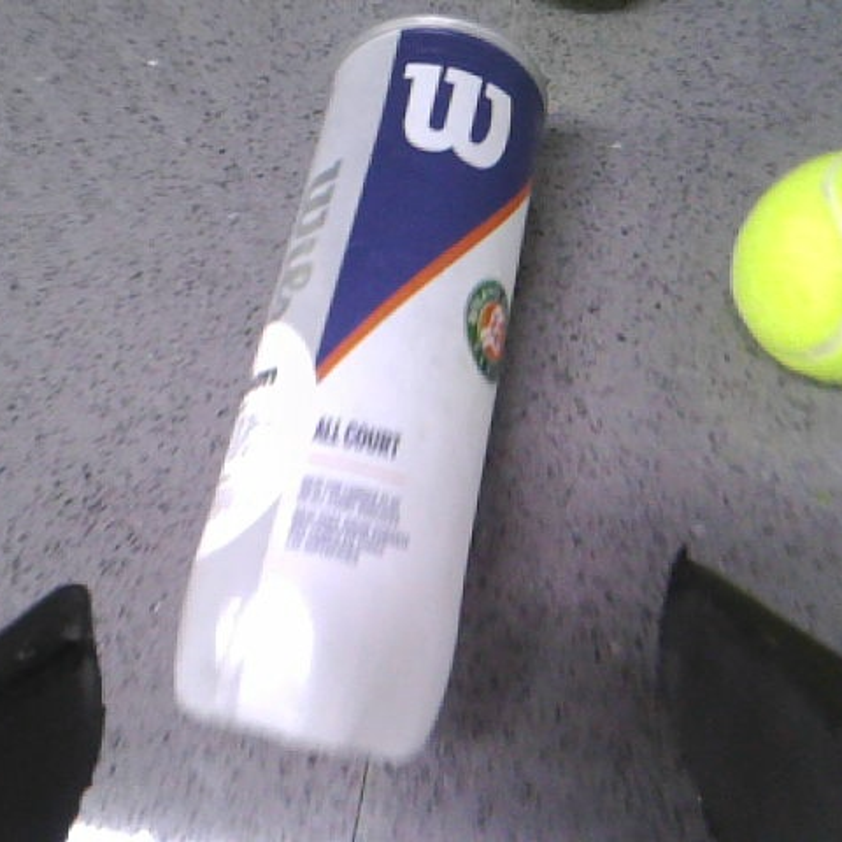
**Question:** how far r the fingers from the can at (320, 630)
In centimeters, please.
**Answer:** 9.4 cm

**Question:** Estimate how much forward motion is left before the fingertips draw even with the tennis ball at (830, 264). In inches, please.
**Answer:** 5.6 in

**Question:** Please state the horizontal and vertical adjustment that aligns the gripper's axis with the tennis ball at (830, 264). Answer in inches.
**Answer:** 4.9 in to the right / 0.9 in up

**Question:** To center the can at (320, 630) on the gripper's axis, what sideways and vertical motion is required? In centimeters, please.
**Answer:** 1.4 cm to the left / 5.3 cm down

